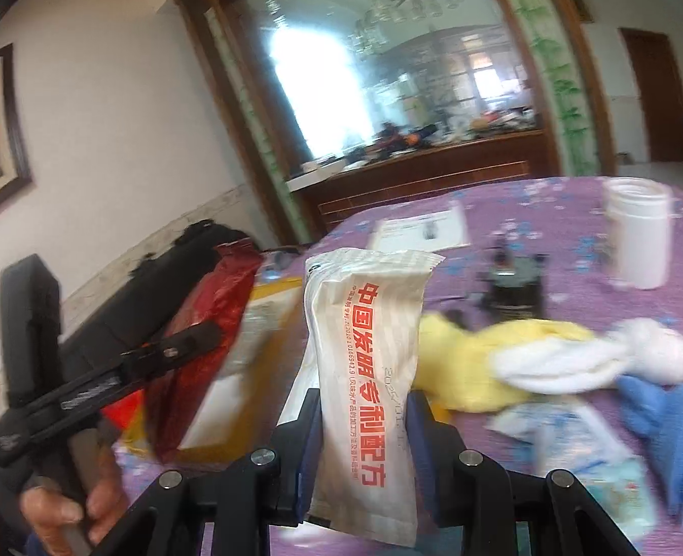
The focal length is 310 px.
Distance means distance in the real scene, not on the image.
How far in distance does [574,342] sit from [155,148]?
1885 millimetres

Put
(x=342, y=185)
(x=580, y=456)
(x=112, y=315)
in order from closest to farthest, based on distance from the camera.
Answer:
1. (x=580, y=456)
2. (x=112, y=315)
3. (x=342, y=185)

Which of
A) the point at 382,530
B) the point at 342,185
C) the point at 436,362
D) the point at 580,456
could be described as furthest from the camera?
the point at 342,185

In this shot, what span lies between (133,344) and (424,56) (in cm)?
171.2

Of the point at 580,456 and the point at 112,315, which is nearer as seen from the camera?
the point at 580,456

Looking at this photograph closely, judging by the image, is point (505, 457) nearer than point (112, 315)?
Yes

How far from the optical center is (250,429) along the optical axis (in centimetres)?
24.0

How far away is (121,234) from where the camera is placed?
1255 mm

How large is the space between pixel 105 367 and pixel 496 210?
0.619m

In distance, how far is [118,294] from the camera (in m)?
1.116

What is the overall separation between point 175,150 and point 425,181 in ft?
4.511

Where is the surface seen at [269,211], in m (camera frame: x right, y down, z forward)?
(-0.428, -0.400, 1.795)

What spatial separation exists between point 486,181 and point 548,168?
0.275m

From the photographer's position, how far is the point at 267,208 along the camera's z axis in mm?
1783

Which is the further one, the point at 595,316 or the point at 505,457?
the point at 595,316

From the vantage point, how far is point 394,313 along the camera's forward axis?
0.395ft

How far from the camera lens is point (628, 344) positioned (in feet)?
0.443

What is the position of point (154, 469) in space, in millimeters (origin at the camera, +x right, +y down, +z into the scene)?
(-220, 207, 257)

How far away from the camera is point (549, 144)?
36.67 inches

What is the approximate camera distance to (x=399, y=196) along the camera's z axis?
1.322 metres

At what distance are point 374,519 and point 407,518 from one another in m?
0.012

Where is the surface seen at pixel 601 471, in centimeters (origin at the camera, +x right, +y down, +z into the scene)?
(15.0, 10.6, 10.5)

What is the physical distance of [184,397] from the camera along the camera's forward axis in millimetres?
171
